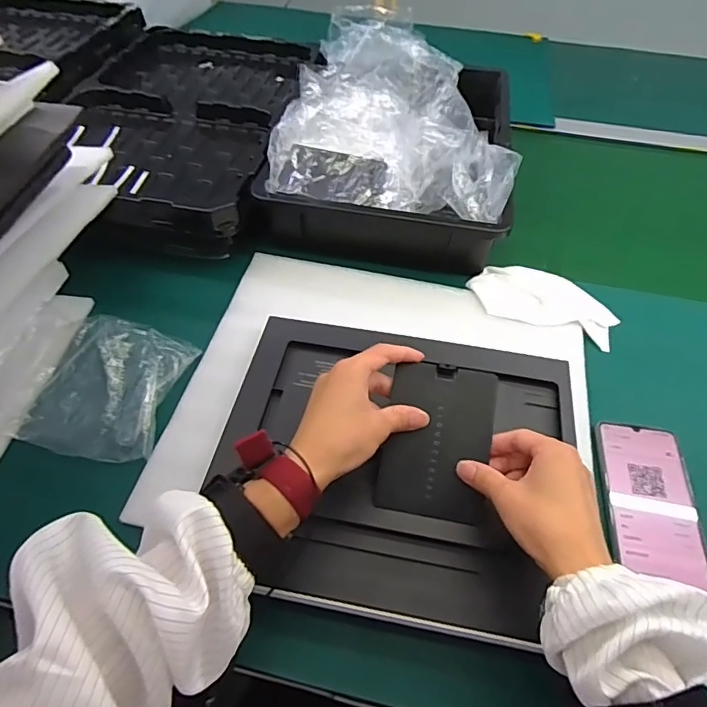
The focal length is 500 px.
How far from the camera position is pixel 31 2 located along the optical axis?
0.84 meters

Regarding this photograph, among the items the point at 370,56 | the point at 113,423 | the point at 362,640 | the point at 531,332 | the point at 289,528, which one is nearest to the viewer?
the point at 289,528

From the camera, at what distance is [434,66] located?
0.73 meters

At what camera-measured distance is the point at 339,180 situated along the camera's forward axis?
565 mm

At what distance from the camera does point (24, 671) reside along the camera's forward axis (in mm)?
225

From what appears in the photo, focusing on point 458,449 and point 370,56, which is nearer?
point 458,449

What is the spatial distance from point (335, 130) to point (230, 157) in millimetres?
146

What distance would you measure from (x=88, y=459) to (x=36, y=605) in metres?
0.20

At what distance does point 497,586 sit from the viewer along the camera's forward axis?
0.36 m

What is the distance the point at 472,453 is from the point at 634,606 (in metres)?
0.15

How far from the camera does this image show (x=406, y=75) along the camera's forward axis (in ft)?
2.40

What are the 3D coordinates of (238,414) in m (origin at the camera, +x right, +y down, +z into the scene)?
(-0.100, 0.053, 0.432)

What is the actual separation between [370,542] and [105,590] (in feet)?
0.62

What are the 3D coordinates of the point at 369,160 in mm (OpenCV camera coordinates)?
(19, -222, 571)

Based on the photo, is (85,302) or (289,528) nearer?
(289,528)

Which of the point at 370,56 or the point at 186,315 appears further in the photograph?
the point at 370,56

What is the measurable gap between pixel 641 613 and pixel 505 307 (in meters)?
0.34

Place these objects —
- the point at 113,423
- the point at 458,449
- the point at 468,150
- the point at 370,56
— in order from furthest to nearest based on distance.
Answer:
the point at 370,56
the point at 468,150
the point at 113,423
the point at 458,449

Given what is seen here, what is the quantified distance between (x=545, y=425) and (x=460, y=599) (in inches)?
6.88

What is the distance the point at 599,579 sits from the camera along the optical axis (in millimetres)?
267

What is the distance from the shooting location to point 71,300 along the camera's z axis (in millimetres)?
524

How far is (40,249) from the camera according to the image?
444 millimetres

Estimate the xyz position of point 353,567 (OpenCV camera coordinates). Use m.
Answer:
(0.000, 0.156, 0.361)
